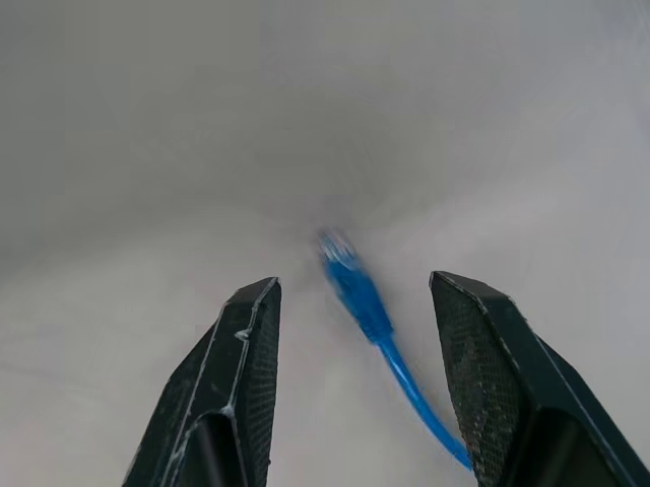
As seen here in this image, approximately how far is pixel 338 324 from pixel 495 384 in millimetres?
64

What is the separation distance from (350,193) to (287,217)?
2.3cm

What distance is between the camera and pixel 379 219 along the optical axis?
0.443 feet

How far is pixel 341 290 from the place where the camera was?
12.9cm

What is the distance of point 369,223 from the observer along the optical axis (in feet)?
0.440

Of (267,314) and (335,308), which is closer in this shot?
(267,314)

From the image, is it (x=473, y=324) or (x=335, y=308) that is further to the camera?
(x=335, y=308)

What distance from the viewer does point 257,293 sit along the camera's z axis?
8.4 cm

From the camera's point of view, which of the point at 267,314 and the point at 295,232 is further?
the point at 295,232

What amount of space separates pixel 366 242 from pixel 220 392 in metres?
0.082

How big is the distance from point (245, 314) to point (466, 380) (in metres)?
0.045

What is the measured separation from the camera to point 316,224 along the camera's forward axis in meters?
0.130

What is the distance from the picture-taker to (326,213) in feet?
0.430

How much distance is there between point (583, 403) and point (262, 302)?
0.056m

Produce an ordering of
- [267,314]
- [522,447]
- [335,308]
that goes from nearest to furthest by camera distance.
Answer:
[522,447], [267,314], [335,308]

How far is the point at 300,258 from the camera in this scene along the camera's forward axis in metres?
0.127

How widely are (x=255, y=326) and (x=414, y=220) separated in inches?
3.21

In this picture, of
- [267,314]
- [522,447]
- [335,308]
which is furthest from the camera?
[335,308]

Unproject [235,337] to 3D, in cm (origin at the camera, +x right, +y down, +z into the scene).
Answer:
(-1.5, 1.6, 7.0)

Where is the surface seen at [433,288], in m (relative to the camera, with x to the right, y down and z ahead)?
(0.028, 0.011, 0.099)

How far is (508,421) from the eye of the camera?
0.062 m

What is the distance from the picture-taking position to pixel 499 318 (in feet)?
0.229

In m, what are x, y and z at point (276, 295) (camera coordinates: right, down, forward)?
(-0.011, 0.013, 0.100)
